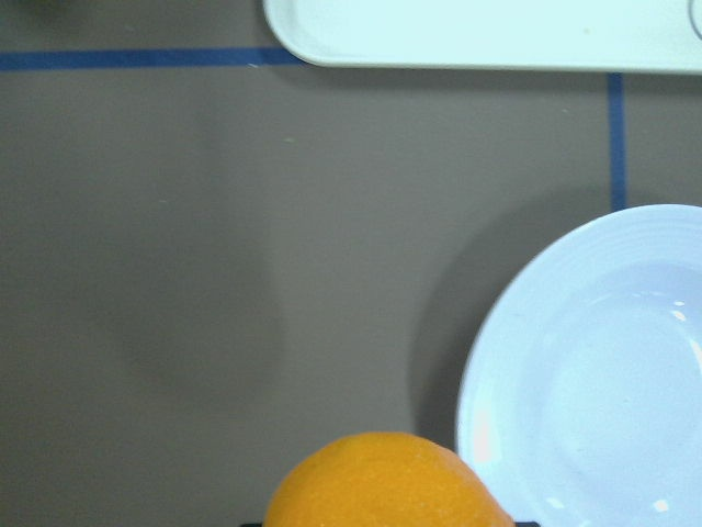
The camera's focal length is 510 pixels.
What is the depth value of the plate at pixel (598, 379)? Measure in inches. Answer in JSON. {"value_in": 11}
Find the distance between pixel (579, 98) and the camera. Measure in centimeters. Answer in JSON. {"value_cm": 27}
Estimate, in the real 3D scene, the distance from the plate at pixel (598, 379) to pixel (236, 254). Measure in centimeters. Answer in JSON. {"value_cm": 20}
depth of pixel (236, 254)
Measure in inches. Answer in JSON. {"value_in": 10}
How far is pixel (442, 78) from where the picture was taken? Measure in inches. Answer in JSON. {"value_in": 11}
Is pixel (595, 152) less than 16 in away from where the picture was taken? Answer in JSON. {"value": true}
